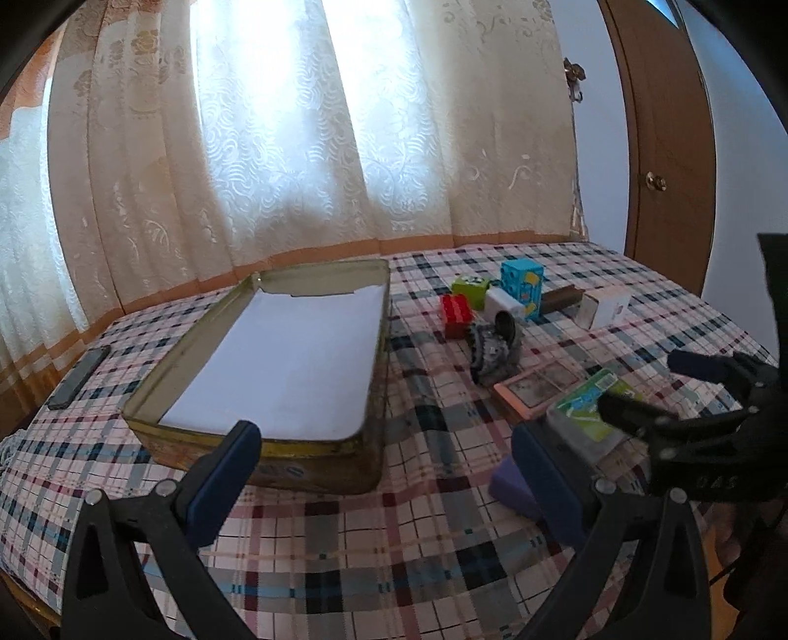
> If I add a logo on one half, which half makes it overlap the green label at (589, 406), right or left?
right
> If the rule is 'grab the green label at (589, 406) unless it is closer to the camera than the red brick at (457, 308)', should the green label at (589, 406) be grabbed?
no
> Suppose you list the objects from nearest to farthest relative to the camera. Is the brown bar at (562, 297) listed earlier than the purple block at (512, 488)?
no
